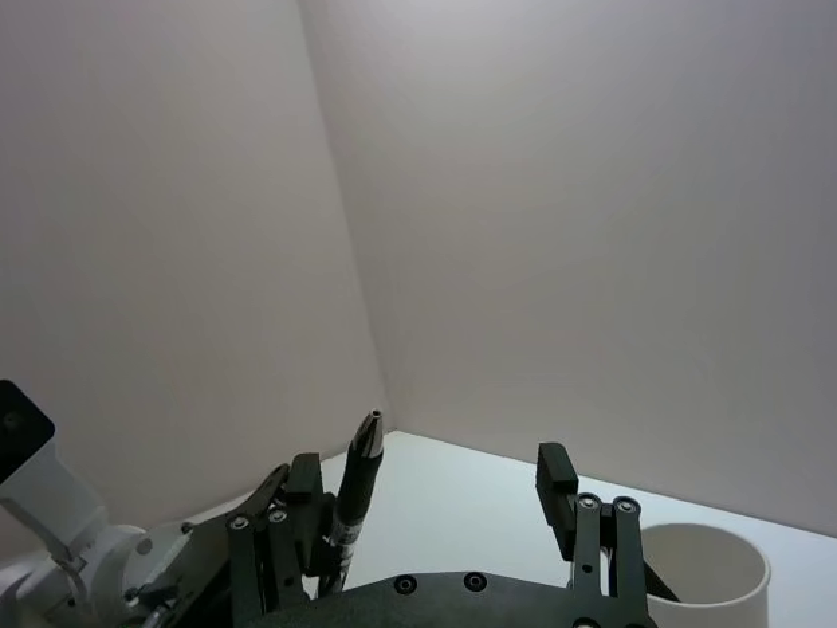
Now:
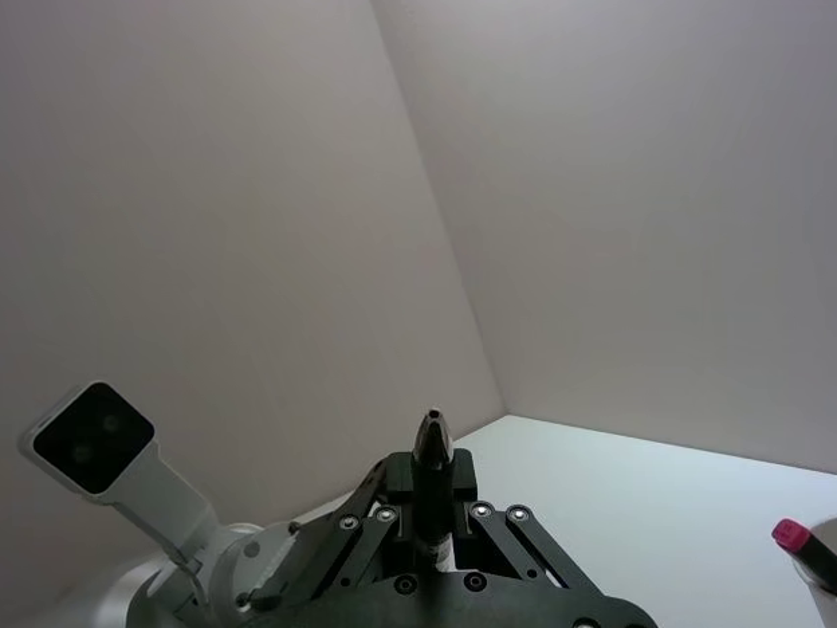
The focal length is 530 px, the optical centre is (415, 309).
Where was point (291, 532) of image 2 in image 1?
[184, 531]
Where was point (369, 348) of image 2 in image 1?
[269, 356]
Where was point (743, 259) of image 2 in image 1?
[610, 307]
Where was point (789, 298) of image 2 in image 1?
[642, 344]
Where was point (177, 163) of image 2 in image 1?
[85, 150]
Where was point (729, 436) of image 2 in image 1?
[587, 460]
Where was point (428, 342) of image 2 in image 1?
[328, 356]
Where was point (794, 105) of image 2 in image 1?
[655, 185]
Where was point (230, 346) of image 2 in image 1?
[122, 344]
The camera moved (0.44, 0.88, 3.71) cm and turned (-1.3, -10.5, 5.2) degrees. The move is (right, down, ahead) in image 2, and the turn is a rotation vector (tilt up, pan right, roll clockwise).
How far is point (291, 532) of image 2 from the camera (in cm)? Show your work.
Same point in image 1: (184, 531)
Lens distortion: small
Corrected for the turn = (184, 531) rotated by (1.3, 10.5, -5.2) degrees = (312, 520)
Shift in x = 312 - 291 = 21 px
Pixels from centre = 312 - 415 = -103 px
Depth = (focal length * move right - pixels from centre * move ahead) / shift = (530 * 0.44 - (-103) * 3.71) / 21 = (233.2 - (-382.13)) / 21 = 615.33 / 21 = 29.3 cm
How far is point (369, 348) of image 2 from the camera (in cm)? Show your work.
Same point in image 1: (269, 356)
Lens distortion: small
Corrected for the turn = (269, 356) rotated by (1.3, 10.5, -5.2) degrees = (374, 351)
Shift in x = 374 - 369 = 5 px, too small to triangulate
Estimated depth ≈ 84.6 cm
